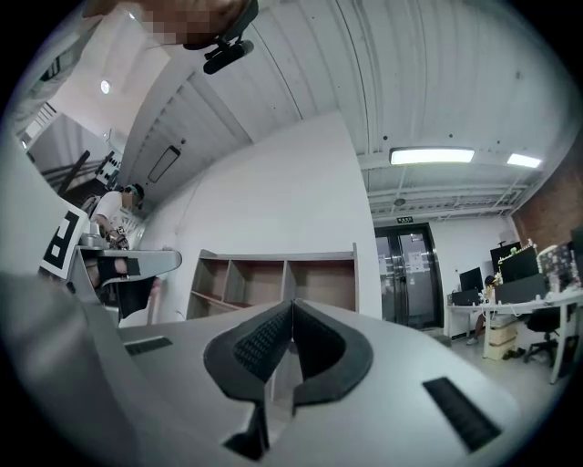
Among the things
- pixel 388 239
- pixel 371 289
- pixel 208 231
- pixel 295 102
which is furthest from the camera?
pixel 388 239

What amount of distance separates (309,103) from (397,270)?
11.697 ft

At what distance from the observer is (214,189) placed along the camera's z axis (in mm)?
1392

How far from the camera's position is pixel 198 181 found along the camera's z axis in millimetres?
1797

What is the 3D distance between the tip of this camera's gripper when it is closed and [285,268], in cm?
41.1

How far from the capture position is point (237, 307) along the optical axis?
0.52 meters

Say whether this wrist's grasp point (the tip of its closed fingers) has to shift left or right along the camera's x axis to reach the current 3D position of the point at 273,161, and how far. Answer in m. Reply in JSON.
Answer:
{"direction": "left", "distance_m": 0.161}

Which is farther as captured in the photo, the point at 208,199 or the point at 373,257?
the point at 208,199

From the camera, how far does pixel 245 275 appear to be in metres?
0.71

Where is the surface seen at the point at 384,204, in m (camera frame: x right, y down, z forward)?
(1.933, -0.553, 2.567)

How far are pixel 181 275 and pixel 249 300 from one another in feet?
2.70

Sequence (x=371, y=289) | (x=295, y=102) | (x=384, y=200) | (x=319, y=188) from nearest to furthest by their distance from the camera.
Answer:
(x=371, y=289) → (x=319, y=188) → (x=295, y=102) → (x=384, y=200)

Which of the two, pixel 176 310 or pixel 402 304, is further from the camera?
pixel 402 304

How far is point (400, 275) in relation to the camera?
8.614ft

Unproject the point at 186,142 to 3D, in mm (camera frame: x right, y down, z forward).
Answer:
(-1640, -1359, 1593)

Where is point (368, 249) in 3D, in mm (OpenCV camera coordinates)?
(325, 79, 548)

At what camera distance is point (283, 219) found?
80.0 cm

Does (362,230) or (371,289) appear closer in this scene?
(371,289)

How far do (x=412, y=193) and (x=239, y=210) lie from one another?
278.9cm

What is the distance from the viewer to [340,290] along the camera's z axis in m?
0.52

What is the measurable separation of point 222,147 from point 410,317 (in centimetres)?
476.3

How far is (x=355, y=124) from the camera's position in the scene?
4.428 feet

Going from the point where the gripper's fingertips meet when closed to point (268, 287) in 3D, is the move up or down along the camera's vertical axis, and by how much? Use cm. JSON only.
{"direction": "down", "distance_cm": 22.9}

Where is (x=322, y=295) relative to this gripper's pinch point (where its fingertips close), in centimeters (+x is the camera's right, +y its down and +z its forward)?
(13.3, 21.5, 43.4)

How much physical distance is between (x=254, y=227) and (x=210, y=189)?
3.349ft

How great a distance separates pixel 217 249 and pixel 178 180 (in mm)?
2512

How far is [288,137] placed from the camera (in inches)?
49.40
